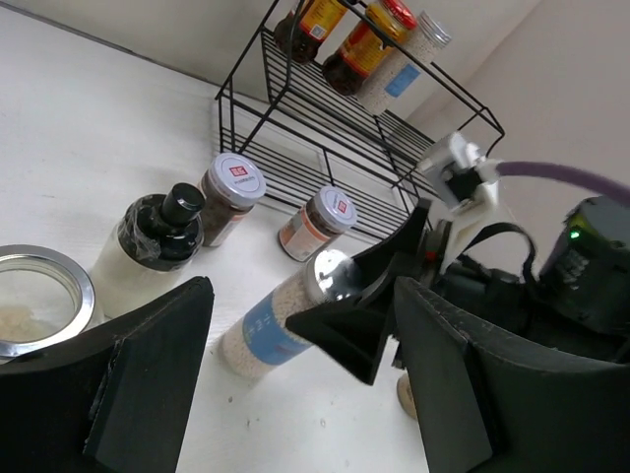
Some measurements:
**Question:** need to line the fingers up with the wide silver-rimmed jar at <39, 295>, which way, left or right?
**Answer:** left

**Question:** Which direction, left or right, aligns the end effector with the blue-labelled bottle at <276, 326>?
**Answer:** left

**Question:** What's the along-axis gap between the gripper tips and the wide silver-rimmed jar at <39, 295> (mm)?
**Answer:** 31 mm

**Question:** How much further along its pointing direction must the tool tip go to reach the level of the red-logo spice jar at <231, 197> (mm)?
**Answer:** 189 mm

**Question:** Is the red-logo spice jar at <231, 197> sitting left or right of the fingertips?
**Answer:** left

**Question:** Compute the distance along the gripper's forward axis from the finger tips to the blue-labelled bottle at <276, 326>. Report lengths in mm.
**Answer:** 60 mm

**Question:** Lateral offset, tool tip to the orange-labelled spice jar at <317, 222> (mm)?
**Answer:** right by 6 mm

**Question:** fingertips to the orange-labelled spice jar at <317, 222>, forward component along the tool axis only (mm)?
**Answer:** 233 mm

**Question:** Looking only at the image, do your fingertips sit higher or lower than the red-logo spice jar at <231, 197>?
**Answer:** lower

